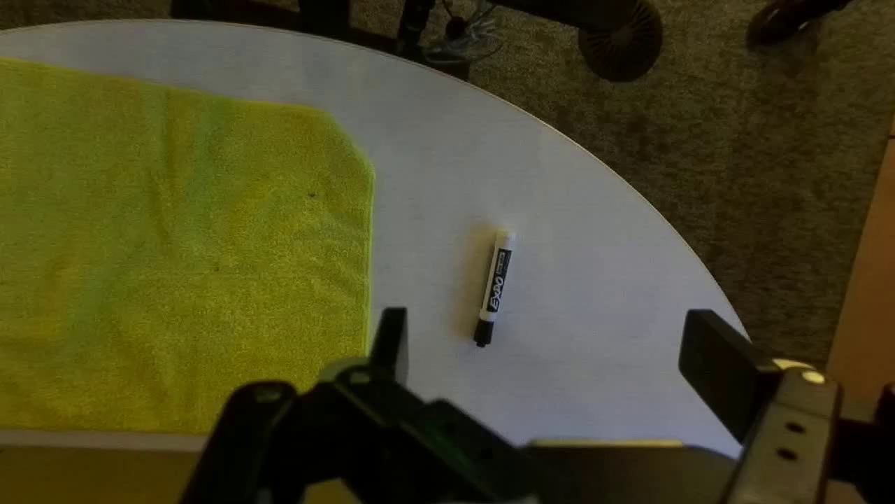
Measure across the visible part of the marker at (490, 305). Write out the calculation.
True span ≈ 12.1 cm
Edges: (481, 346), (507, 231)
Span in pixels = √((507 − 481)² + (346 − 231)²) = 118 px
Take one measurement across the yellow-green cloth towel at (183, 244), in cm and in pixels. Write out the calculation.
True span ≈ 31.9 cm
Edges: (179, 432), (187, 90)
Span in pixels = √((187 − 179)² + (432 − 90)²) = 342 px
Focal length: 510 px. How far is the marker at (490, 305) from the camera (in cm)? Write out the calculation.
Depth = focal length × true span / span in pixels = 510 × 12.1 / 118 = 52.3 cm
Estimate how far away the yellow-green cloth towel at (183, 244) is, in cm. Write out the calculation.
Depth = focal length × true span / span in pixels = 510 × 31.9 / 342 = 47.6 cm
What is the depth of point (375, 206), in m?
0.49
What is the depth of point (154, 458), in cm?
47.8
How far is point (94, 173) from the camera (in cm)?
44.2
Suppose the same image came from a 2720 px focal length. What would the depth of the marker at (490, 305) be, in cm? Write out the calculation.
Depth = focal length × true span / span in pixels = 2720 × 12.1 / 118 = 278.9 cm
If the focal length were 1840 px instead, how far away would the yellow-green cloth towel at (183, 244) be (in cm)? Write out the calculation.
Depth = focal length × true span / span in pixels = 1840 × 31.9 / 342 = 171.6 cm
